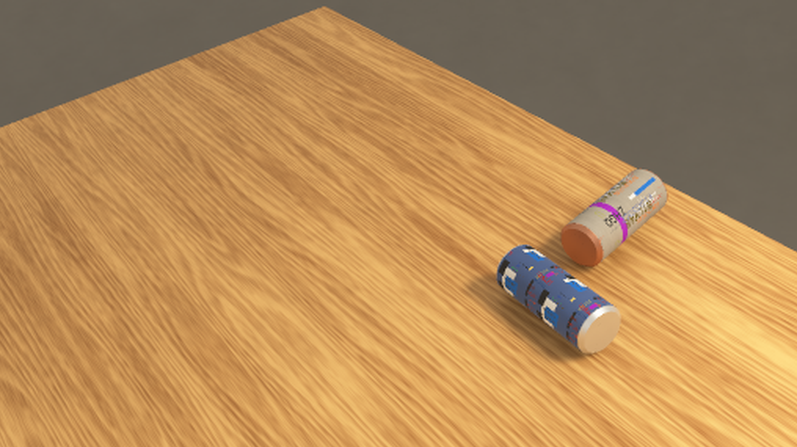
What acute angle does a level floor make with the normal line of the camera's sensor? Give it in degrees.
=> 35°.
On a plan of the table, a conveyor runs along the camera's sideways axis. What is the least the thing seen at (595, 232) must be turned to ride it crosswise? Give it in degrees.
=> 48°.
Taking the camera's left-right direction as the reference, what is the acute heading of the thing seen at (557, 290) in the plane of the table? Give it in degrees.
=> 57°.
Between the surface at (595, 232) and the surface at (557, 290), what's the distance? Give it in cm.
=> 10.5 centimeters.
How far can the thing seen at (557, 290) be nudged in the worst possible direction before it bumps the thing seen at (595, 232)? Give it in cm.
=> 3.9 centimeters.
